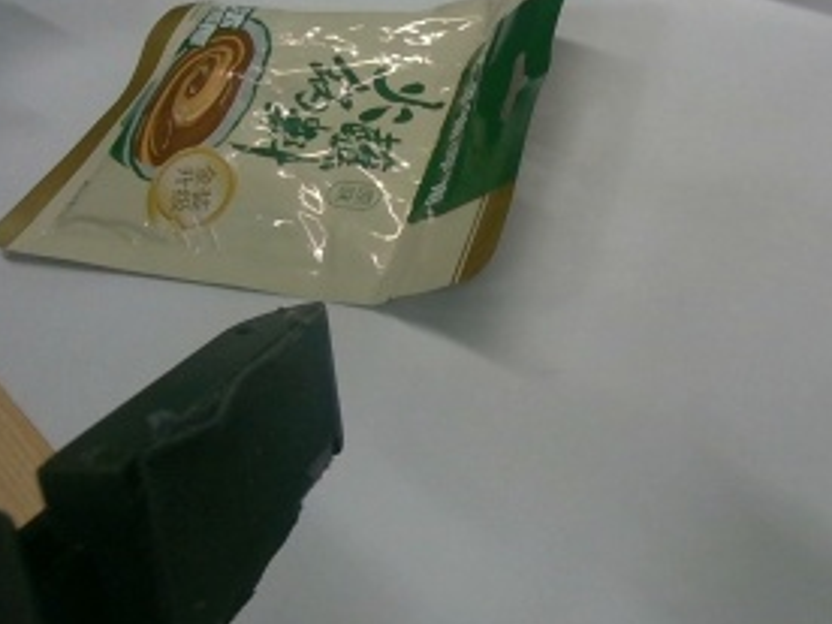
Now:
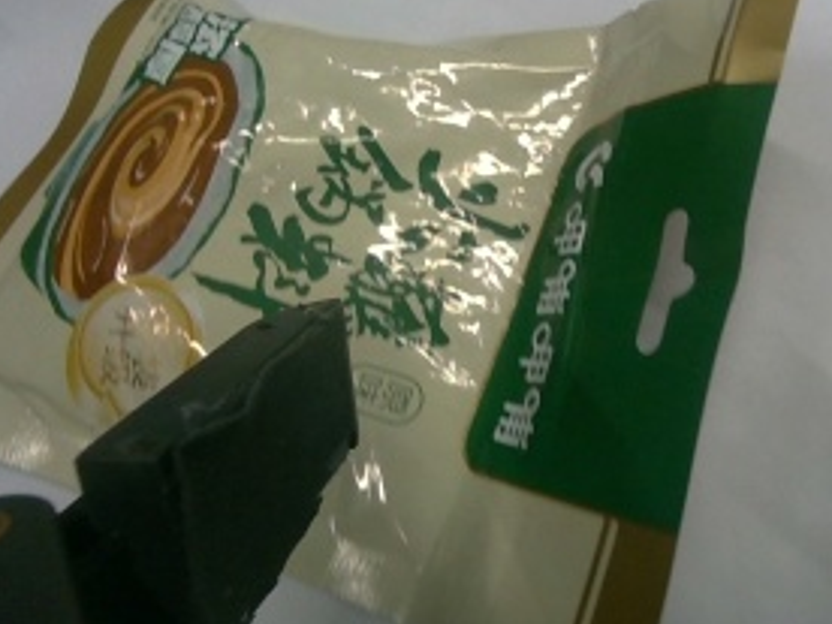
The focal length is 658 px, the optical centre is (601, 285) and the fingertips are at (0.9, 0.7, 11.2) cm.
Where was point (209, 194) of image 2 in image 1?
[238, 99]
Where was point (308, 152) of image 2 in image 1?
[302, 73]
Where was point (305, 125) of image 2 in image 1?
[299, 59]
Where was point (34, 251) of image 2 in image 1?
[120, 148]
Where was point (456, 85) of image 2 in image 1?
[395, 32]
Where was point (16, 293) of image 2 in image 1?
[109, 174]
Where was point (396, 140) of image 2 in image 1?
[358, 63]
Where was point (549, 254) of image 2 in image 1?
[456, 108]
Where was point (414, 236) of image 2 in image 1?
[371, 113]
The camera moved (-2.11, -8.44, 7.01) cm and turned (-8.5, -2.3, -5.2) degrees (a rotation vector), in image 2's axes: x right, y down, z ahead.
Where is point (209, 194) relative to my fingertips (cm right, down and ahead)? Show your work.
In image 1: (238, 99)
Lens distortion: small
Without the rotation = (238, 99) rotated by (8.5, 2.3, 5.2) degrees = (275, -40)
Parallax in y = -40 - 194 = -234 px
Pixels from centre = -40 - 285 = -325 px
Depth = (focal length × move down - pixels from centre × move ahead) / parallax = (658 × (-8.44) - (-325) × 7.01) / (-234) = (-5553.52 - (-2278.25)) / (-234) = -3275.27 / (-234) = 14.0 cm
Right of the camera = (x - centre x) × depth / focal length = (209 - 601) × 14.0 / 658 = -8.3 cm
Down from the camera = (y - centre y) × depth / focal length = (194 - 285) × 14.0 / 658 = -1.9 cm
From the fingertips = (right, down, depth) - fingertips = (-8.3, -1.9, 14.0) - (0.9, 0.7, 11.2) = (-9.2, -2.6, 2.8) cm
Between the fingers? no
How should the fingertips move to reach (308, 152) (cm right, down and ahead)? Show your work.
In image 1: (302, 73)
Lens distortion: small
Without the rotation = (302, 73) rotated by (8.5, 2.3, 5.2) degrees = (341, -63)
Parallax in y = -63 - 152 = -215 px
Pixels from centre = -63 - 285 = -348 px
Depth = (focal length × move down - pixels from centre × move ahead) / parallax = (658 × (-8.44) - (-348) × 7.01) / (-215) = (-5553.52 - (-2439.48)) / (-215) = -3114.04 / (-215) = 14.5 cm
Right of the camera = (x - centre x) × depth / focal length = (308 - 601) × 14.5 / 658 = -6.5 cm
Down from the camera = (y - centre y) × depth / focal length = (152 - 285) × 14.5 / 658 = -2.9 cm
From the fingertips = (right, down, depth) - fingertips = (-6.5, -2.9, 14.5) - (0.9, 0.7, 11.2) = (-7.4, -3.6, 3.3) cm
Between the fingers? no
